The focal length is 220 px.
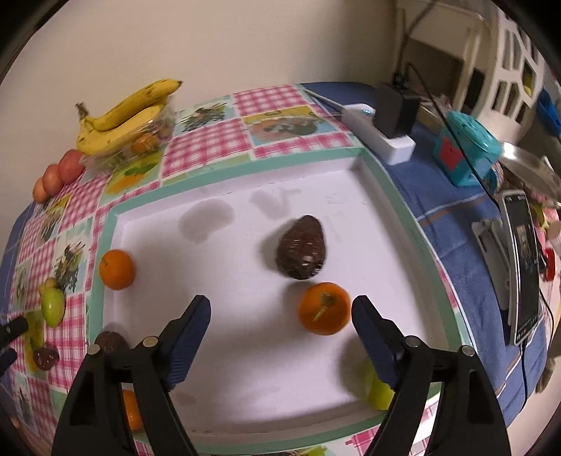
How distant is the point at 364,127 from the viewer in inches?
9.59

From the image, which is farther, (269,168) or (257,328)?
(269,168)

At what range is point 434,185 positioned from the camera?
0.210m

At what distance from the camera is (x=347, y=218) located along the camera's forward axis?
0.629ft

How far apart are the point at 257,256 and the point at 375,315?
114 mm

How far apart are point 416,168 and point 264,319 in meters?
0.253

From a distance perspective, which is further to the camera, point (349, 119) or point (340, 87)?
point (340, 87)

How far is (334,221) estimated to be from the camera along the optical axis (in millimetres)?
190

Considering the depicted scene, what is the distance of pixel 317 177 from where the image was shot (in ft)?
0.716

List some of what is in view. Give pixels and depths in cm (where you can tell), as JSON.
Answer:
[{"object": "green fruit", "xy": [380, 395], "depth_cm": 9.4}, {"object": "orange fruit", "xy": [324, 309], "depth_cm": 12.4}, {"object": "white power strip", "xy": [377, 135], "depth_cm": 22.8}, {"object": "phone", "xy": [524, 270]}, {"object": "tray", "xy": [245, 168], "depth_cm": 20.2}, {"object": "dark brown fruit", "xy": [302, 253], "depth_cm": 14.5}]

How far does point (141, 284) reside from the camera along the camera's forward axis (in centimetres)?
17.2

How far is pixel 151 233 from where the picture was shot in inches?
7.86

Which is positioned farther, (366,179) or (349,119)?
(349,119)

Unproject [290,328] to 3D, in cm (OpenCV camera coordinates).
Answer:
(0.8, 6.4, 14.8)

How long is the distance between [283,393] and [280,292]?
0.078m

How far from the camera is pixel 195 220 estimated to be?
0.202 meters

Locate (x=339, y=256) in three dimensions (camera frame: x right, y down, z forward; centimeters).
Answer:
(5.0, 1.3, 17.3)

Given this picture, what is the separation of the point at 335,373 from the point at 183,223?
19.1 cm
